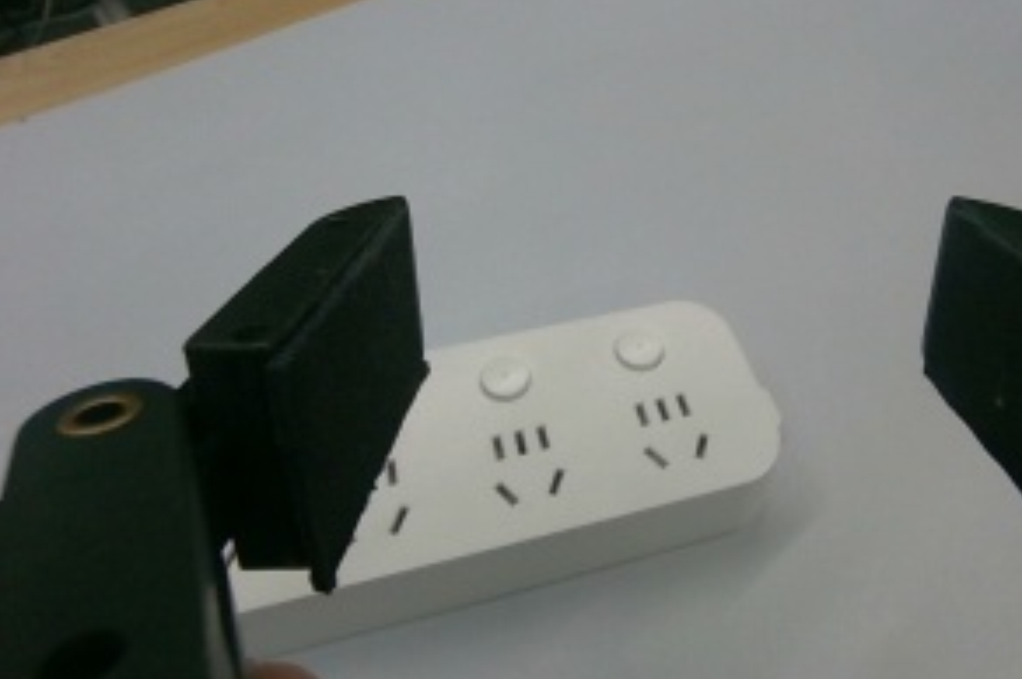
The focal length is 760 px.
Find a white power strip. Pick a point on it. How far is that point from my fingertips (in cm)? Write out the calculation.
Where the fingertips would meet: pixel (691, 293), depth ≈ 11.2 cm
White power strip: pixel (582, 456), depth ≈ 21.1 cm
Ahead = object depth - fingertip depth = 21.1 - 11.2 = 9.9 cm
Right of the fingertips ≈ -2.1 cm
Down from the fingertips ≈ 4.7 cm
Total distance = √(ahead² + right² + down²) = √(9.9² + (-2.1)² + 4.7²) = 11.2 cm
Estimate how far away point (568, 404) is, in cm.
22.2
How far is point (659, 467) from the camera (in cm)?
21.0
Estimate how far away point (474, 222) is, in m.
0.32
